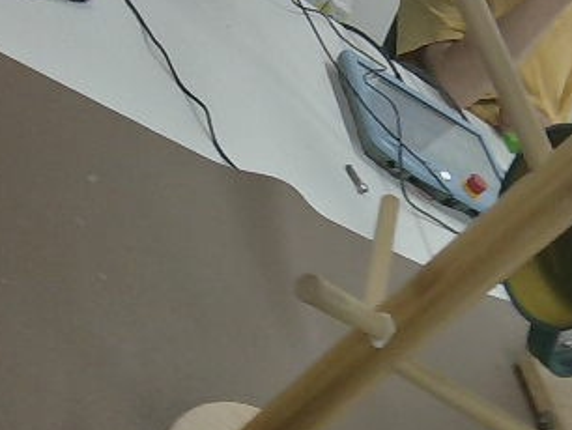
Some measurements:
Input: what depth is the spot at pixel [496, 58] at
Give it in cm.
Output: Looks like 32.1 cm.
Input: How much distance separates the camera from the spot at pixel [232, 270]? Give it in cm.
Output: 55.7 cm or so.
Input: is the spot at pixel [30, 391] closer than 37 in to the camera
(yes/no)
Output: yes
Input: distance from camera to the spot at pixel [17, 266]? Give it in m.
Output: Roughly 0.438 m.
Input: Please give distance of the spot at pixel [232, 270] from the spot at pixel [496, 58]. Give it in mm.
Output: Roughly 276 mm.
